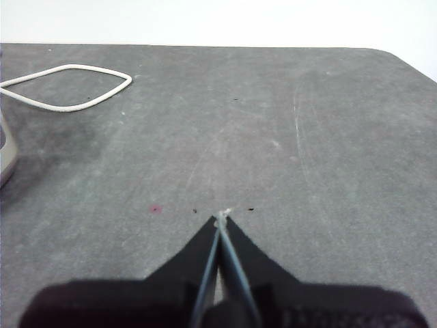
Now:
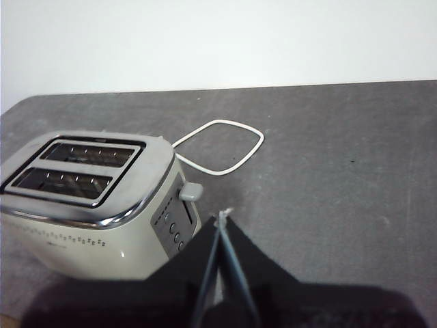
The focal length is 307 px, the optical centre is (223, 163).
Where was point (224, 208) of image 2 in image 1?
[66, 143]
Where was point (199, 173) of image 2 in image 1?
[34, 109]
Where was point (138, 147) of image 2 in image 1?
out of view
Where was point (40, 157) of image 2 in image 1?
out of view
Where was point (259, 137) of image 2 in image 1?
[125, 79]
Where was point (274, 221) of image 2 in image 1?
[138, 153]
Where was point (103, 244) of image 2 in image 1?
out of view
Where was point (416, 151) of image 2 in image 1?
[298, 91]
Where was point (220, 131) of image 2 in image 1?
[73, 75]
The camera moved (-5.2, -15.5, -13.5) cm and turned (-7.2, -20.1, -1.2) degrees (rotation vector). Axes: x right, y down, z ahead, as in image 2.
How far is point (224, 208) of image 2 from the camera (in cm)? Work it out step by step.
In image 1: (66, 143)
Lens distortion: small
Corrected for the turn = (66, 143) rotated by (7.2, 20.1, 1.2) degrees = (185, 106)
Shift in y = 106 - 208 = -102 px
Pixels from centre = 106 - 163 = -57 px
Depth = (focal length * move down - pixels from centre * move ahead) / shift = (307 * (-15.5) - (-57) * (-13.5)) / (-102) = (-4758.5 - 769.5) / (-102) = -5528 / (-102) = 54.2 cm
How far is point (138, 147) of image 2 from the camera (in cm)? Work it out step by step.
In image 1: out of view, so can't triangulate
Estimated depth: about 40.4 cm
